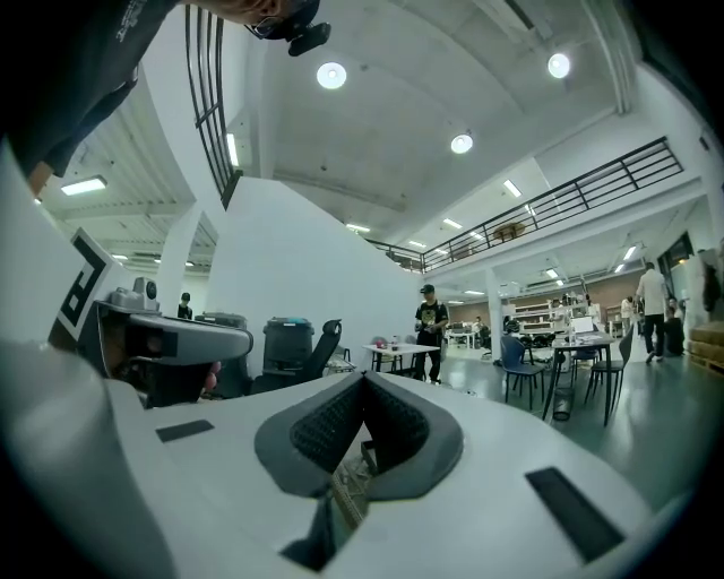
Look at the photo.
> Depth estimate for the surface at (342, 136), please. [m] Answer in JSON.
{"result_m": 3.97}
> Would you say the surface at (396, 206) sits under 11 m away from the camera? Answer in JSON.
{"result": true}
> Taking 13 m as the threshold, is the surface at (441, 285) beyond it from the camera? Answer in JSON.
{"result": false}
